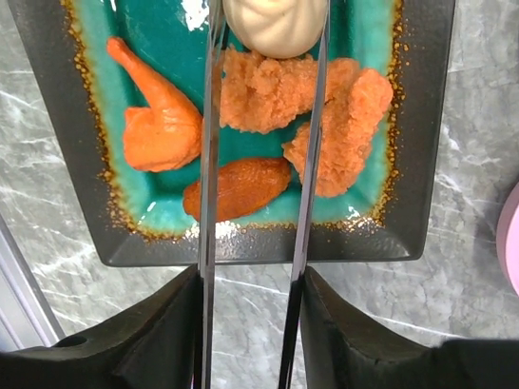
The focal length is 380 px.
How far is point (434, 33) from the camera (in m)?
0.170
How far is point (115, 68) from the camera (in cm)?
20.1
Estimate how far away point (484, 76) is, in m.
0.194
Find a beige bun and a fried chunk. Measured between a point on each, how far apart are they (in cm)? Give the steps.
Beige bun: at (275, 24), depth ≈ 15.2 cm
Fried chunk: at (261, 91), depth ≈ 16.8 cm
Offset in the image plane ≈ 2.3 cm
Depth offset = 16.8 - 15.2 = 1.6 cm
Straight-line distance = sqrt(offset in the image plane^2 + depth offset^2) = sqrt(2.3^2 + 1.6^2) = 2.8 cm
